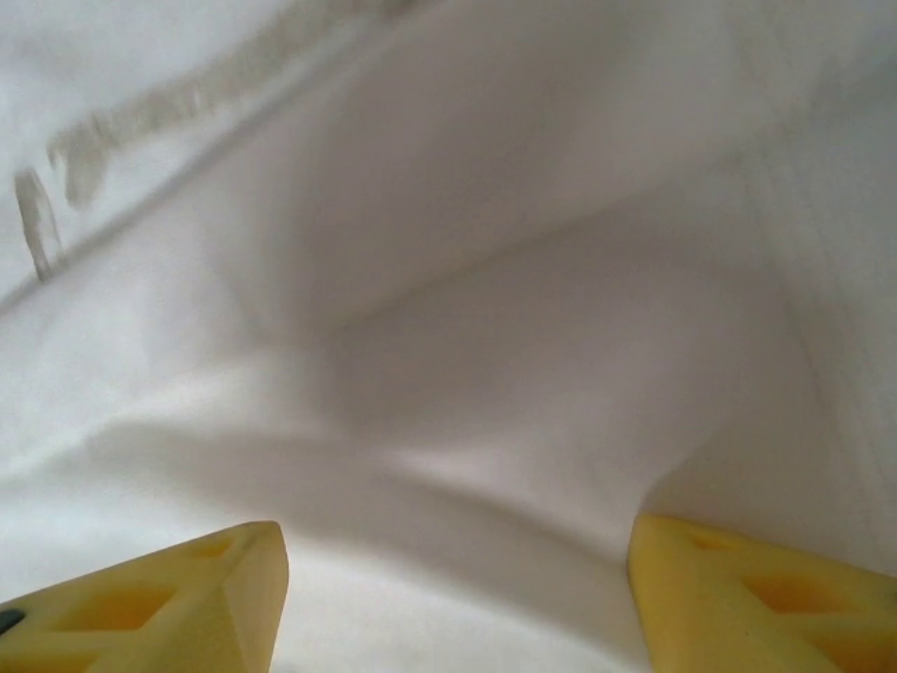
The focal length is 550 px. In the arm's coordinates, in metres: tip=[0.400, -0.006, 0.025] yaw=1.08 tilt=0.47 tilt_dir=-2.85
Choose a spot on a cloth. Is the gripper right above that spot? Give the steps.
Cloth: pixel (540, 274)
Where the gripper would land: (479, 515)
Gap right in the image ≈ 0.012 m
Gap up in the image ≈ 0.046 m
Image right, in the arm's axes = (cos(yaw), sin(yaw)) = (cos(1.08), sin(1.08)) = (0.471, 0.882)
Image up, in the arm's axes = (-sin(yaw), cos(yaw)) = (-0.882, 0.471)
Move = gap right × image right + gap up × image up = 0.012 × (0.471, 0.882) + 0.046 × (-0.882, 0.471) = (-0.035, 0.032) m
Goal = tip + move = (0.400, -0.006) + (-0.035, 0.032) = (0.365, 0.026) m
Length of the move = √((-0.035)² + 0.032²) = 0.047 m
Lined up (within 0.02 m)? 0.047 ≥ 0.02, so no
